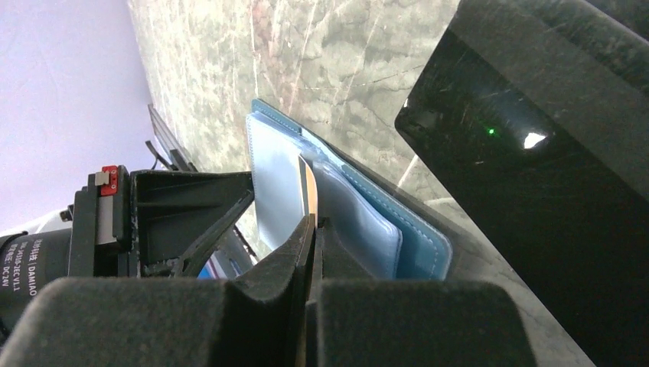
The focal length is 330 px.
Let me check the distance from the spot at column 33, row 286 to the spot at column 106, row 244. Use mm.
Around 35 millimeters
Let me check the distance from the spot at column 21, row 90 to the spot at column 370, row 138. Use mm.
Around 687 millimeters
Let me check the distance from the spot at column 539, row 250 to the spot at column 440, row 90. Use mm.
Around 48 millimeters
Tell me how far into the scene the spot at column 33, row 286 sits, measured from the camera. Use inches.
Around 6.1 inches
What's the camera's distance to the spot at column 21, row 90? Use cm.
Around 54.7 centimeters
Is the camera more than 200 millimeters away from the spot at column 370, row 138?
No
